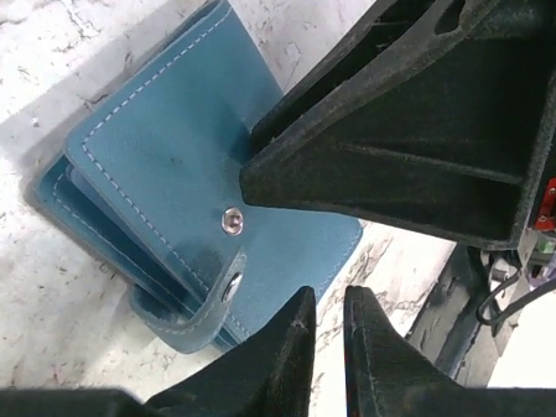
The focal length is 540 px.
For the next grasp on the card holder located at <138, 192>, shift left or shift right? left
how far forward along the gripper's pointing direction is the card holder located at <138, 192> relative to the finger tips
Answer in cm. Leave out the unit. 2
